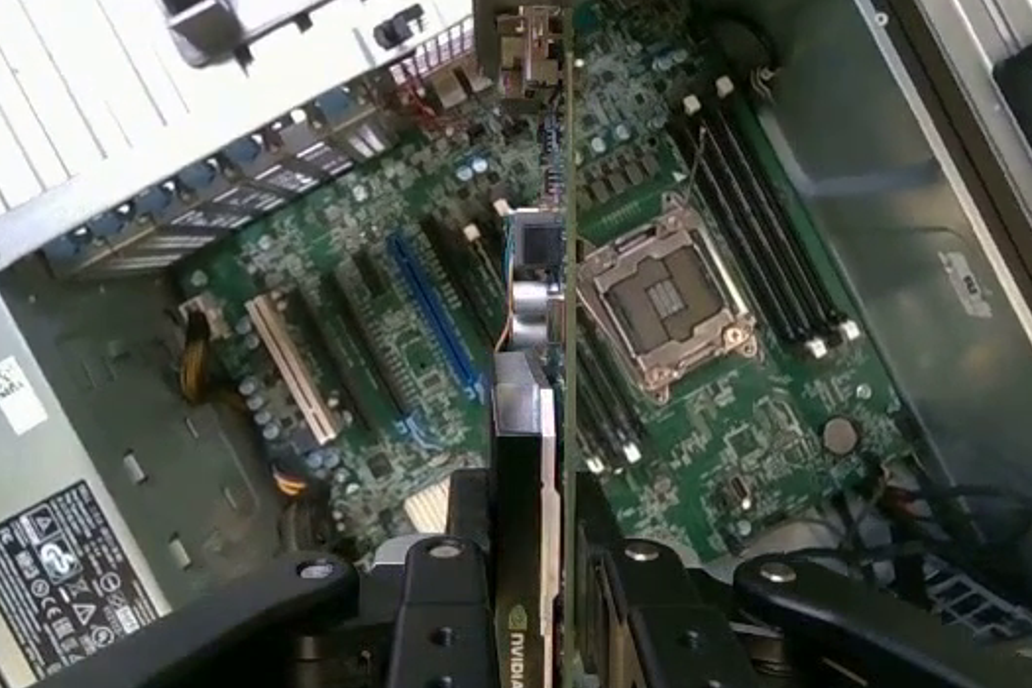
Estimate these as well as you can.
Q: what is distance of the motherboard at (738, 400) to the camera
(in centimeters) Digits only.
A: 43
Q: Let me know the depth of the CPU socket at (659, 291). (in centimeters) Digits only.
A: 42
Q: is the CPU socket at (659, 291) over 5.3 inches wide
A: Nope.
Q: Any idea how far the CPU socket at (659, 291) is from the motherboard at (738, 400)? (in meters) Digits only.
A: 0.07
